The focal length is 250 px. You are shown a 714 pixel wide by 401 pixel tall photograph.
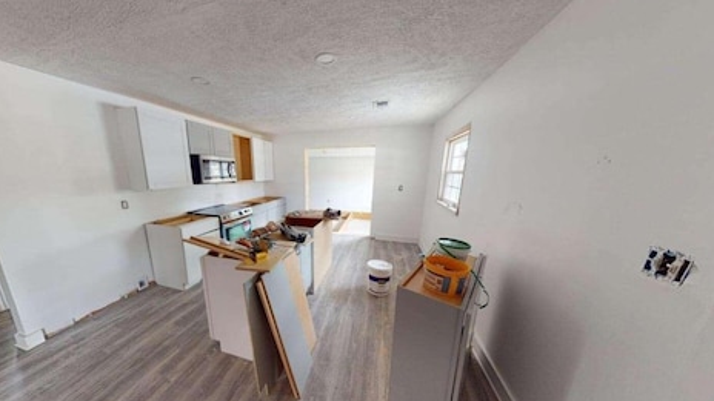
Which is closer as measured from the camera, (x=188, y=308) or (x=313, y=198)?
(x=188, y=308)

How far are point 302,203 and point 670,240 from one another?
4.71m

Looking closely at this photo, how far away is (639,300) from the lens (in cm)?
109

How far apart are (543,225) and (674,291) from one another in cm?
68

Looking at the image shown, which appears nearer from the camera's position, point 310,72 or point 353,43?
point 353,43

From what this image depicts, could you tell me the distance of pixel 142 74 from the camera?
1878 millimetres

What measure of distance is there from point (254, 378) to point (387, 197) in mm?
3766

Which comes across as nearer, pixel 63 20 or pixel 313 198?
pixel 63 20

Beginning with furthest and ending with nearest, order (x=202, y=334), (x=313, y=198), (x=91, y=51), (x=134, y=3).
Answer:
(x=313, y=198), (x=202, y=334), (x=91, y=51), (x=134, y=3)

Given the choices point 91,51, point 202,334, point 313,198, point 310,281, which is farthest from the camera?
point 313,198

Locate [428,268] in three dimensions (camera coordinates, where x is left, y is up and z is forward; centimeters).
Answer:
(-32, -37, 137)

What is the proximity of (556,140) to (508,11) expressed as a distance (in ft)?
2.51

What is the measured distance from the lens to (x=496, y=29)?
5.98ft

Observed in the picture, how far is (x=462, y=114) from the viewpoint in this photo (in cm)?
334

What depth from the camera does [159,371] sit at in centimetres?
153

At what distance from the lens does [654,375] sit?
101 cm

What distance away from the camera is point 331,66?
6.87 ft

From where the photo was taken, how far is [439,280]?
4.36 feet

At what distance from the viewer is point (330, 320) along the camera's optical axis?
2391mm

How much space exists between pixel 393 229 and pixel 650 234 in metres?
3.97

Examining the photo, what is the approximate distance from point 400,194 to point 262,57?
3556 millimetres

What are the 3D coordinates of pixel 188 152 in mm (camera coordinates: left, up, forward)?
(2275, 605, 2826)

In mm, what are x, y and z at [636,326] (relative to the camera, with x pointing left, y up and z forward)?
(-954, -471, 1084)
